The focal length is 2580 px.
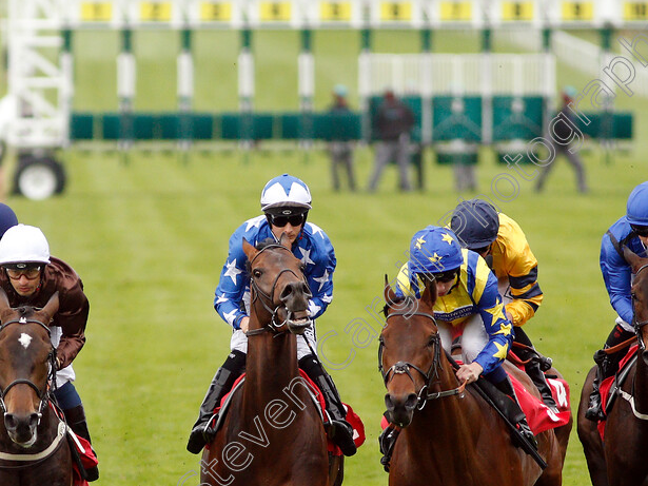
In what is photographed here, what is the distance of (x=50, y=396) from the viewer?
11731 mm

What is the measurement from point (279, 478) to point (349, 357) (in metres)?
11.4

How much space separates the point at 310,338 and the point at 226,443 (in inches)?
44.7

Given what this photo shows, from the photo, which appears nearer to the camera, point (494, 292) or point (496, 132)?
point (494, 292)

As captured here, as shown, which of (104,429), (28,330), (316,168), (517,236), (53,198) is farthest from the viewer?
(316,168)

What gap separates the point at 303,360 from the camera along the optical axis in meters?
13.0

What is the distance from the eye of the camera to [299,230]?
12.8 metres

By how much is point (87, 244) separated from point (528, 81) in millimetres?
32614

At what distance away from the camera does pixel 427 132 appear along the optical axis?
53.4m

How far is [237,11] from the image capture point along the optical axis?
5035 centimetres

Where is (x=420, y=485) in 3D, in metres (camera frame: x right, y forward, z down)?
(0.44, 11.79, 1.11)

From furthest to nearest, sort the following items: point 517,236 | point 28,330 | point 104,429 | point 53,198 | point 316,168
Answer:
point 316,168
point 53,198
point 104,429
point 517,236
point 28,330

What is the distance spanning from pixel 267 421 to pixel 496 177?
3469 cm

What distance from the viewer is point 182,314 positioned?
27755 millimetres

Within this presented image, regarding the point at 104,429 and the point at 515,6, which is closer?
the point at 104,429

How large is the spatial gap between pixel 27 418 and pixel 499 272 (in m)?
4.86

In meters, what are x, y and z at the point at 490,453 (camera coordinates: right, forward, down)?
(0.79, 12.20, 1.00)

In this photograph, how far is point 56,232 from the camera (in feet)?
121

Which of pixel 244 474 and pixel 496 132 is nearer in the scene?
pixel 244 474

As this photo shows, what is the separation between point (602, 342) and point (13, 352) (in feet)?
45.8

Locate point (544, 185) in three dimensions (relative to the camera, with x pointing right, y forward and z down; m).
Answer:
(4.31, 50.52, -1.13)

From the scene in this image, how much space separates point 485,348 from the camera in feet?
41.0

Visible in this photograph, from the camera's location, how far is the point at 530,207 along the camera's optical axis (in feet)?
143
